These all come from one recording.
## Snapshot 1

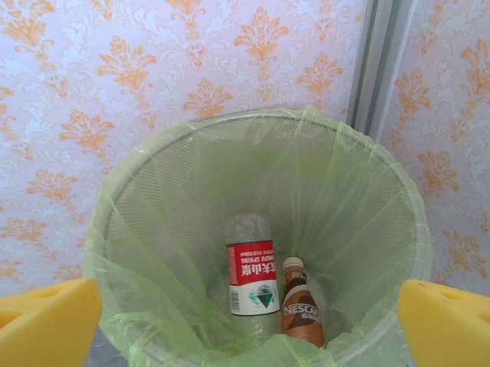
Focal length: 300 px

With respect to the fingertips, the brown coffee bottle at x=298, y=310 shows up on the right side of the frame.
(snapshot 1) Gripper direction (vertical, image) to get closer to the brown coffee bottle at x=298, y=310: down.
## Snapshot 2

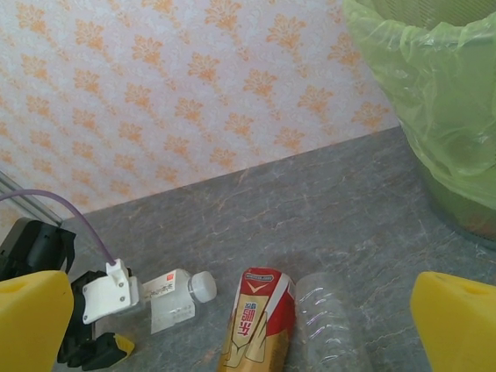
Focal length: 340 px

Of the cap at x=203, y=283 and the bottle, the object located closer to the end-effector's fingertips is the bottle.
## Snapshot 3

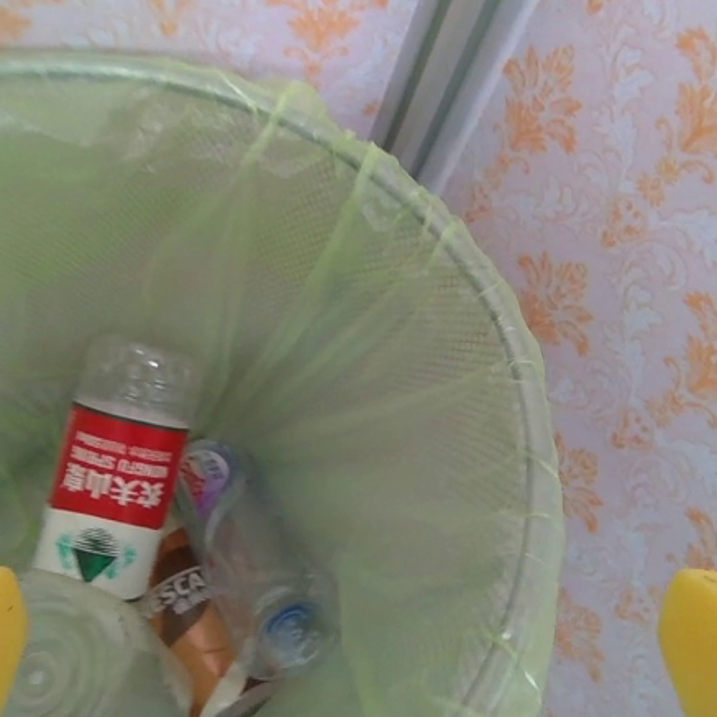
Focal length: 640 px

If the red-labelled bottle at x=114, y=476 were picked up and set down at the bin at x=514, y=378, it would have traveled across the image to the right.
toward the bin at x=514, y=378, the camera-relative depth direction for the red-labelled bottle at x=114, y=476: closer
